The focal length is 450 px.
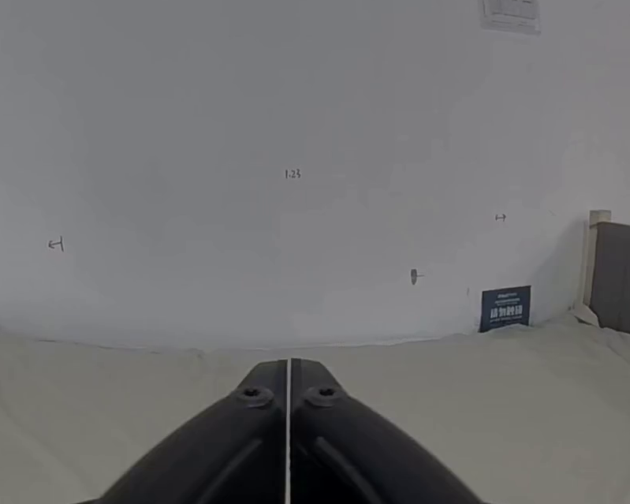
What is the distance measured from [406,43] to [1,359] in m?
1.319

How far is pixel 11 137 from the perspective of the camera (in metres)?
1.013

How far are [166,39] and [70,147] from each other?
38.7 cm

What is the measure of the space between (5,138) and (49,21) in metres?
0.349

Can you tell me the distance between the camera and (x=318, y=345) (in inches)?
48.58

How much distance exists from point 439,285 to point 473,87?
571 millimetres

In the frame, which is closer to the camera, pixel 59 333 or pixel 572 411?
pixel 572 411

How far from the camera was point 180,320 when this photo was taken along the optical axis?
1.167 metres

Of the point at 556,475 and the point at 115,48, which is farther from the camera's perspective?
the point at 115,48

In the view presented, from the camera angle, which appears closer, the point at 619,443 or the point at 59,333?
the point at 619,443

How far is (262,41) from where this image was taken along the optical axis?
1066 millimetres

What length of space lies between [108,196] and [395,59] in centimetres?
85.3

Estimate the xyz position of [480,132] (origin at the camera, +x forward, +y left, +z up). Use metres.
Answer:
(1.201, -0.478, 0.325)

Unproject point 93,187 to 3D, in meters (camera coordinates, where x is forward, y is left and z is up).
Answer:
(1.073, 0.579, 0.154)

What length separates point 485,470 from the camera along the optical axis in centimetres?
64.7

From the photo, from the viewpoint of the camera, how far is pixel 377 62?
112.1 cm

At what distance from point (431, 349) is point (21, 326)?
1133 millimetres

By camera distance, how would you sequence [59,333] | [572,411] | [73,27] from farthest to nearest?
[59,333], [73,27], [572,411]

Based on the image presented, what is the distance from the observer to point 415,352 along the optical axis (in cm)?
114.3

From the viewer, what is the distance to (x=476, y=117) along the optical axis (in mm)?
1191

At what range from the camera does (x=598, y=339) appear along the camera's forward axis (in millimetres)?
1070

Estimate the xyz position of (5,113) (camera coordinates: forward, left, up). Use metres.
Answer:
(0.998, 0.850, 0.347)

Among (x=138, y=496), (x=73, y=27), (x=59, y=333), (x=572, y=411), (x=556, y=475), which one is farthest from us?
(x=59, y=333)
